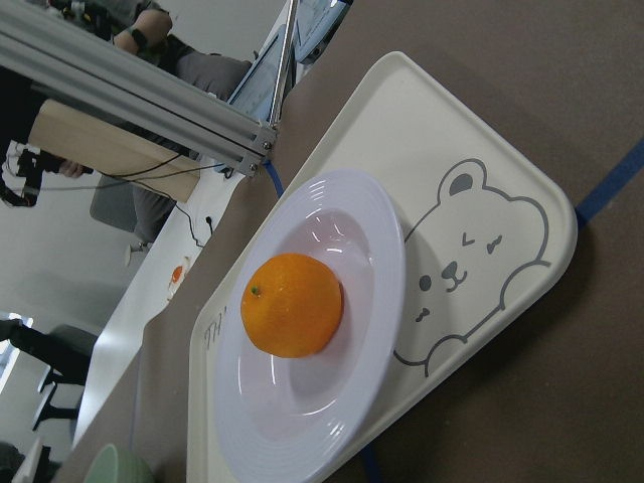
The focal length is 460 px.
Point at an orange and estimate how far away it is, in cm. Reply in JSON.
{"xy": [292, 299], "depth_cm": 30.9}
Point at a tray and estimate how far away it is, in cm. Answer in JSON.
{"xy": [488, 223], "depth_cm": 25.2}
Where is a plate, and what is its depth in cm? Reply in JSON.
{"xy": [287, 413], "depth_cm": 34.3}
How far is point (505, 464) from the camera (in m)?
0.20
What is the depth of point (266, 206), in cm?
51.8
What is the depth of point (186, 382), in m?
0.53
